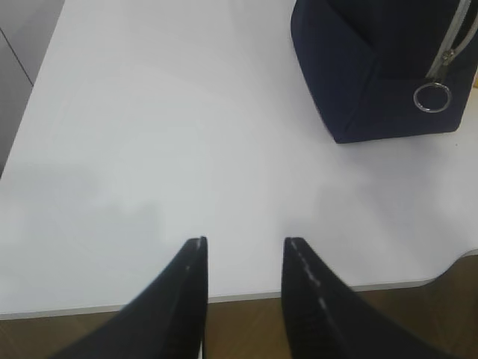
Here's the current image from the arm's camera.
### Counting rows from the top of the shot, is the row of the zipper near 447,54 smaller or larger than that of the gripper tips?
smaller

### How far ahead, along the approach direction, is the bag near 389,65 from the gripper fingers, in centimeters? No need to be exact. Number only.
23

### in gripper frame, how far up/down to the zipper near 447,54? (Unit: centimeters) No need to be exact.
up 5

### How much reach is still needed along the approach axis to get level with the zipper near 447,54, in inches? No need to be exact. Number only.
9

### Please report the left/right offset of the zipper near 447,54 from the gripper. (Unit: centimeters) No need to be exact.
right 17

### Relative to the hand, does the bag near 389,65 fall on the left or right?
right

